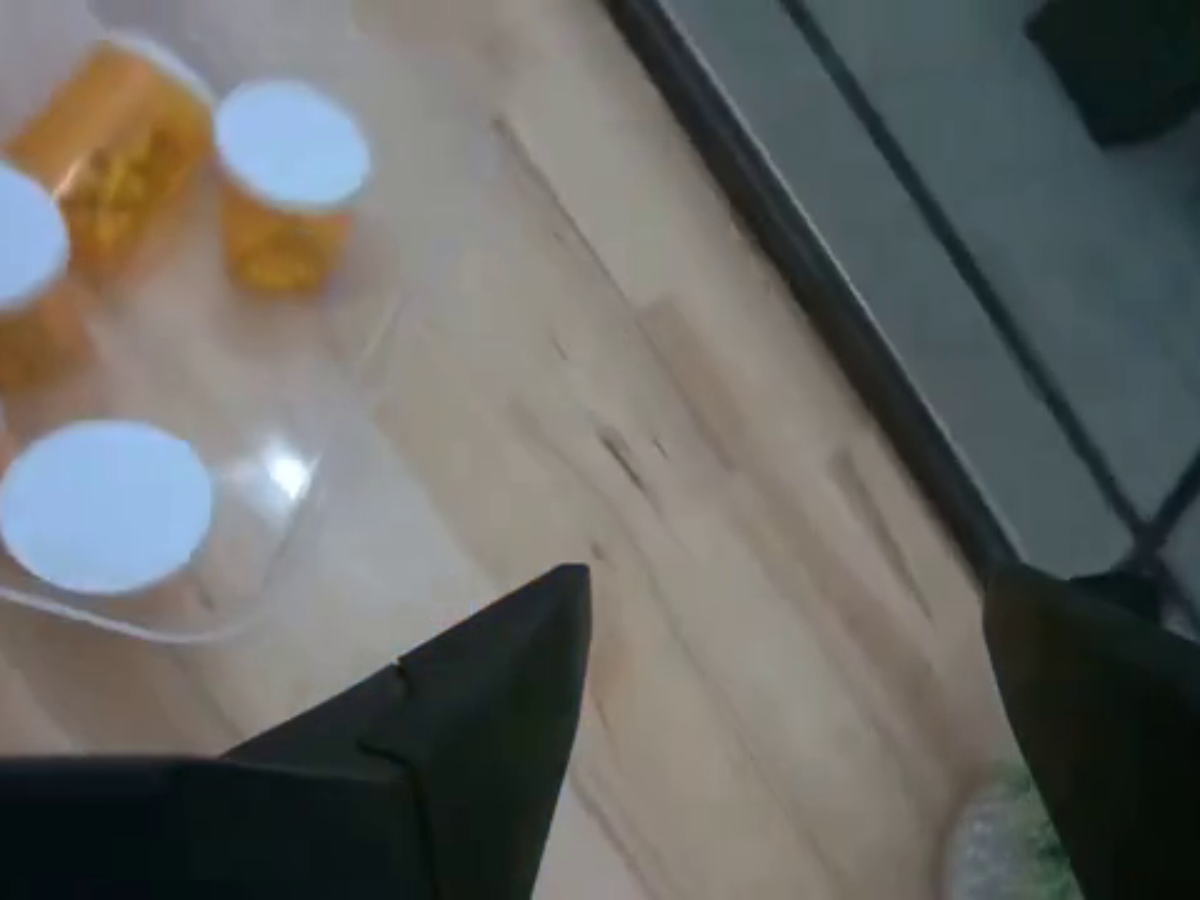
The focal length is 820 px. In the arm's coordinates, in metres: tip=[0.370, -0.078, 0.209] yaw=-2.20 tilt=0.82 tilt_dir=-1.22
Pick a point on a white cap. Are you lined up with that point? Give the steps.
White cap: pixel (101, 508)
Where the gripper would land if lowered vertically: (424, 658)
Error right in the image ≈ -0.097 m
Error up in the image ≈ 0.031 m
Image right, in the arm's axes = (cos(yaw), sin(yaw)) = (cos(-2.20), sin(-2.20)) = (-0.589, -0.808)
Image up, in the arm's axes = (-sin(yaw), cos(yaw)) = (0.808, -0.589)
Move = error right × image right + error up × image up = -0.097 × (-0.589, -0.808) + 0.031 × (0.808, -0.589) = (0.082, 0.060) m
Goal = tip + move = (0.370, -0.078) + (0.082, 0.060) = (0.452, -0.018) m
Distance to move = √(0.082² + 0.060²) = 0.102 m
Lined up (within 0.02 m)? 0.102 ≥ 0.02, so no
